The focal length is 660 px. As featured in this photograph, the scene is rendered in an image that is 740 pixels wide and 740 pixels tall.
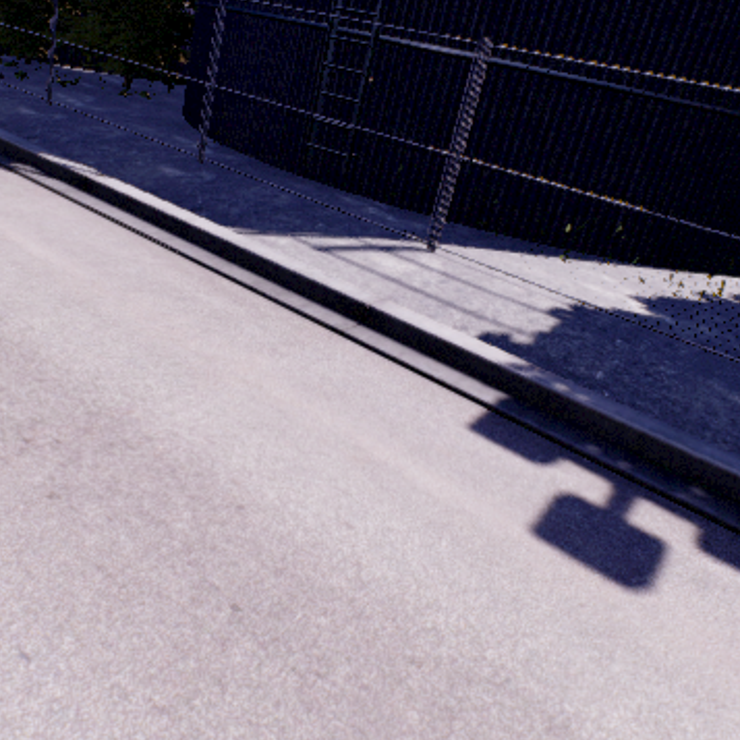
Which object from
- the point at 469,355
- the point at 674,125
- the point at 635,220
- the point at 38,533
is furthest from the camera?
the point at 635,220

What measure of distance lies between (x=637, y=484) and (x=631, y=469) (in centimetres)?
12

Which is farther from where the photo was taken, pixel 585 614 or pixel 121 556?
pixel 585 614

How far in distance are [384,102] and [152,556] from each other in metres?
10.3

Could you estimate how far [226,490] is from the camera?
169 inches

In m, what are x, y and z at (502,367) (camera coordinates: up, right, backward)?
(0.06, 1.23, -6.40)

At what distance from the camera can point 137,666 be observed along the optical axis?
10.2 ft

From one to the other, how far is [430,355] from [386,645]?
354cm

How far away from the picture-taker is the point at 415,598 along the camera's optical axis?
3924 mm

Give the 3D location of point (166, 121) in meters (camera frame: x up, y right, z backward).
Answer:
(6.36, -5.19, -15.86)

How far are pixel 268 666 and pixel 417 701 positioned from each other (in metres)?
0.71

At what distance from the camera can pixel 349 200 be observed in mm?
12176

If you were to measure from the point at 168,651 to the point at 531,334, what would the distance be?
5.99 meters

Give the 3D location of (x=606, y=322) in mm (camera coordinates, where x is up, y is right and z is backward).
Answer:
(685, 3065, -8901)

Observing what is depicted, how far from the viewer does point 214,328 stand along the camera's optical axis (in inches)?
248

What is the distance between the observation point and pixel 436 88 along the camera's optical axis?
11.5m

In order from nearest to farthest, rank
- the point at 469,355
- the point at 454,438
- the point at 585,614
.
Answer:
the point at 585,614 < the point at 454,438 < the point at 469,355

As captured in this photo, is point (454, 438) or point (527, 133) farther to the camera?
point (527, 133)

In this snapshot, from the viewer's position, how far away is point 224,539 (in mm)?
3925

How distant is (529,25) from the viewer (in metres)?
10.7

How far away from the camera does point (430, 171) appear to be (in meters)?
12.1

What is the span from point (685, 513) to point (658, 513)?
25 cm
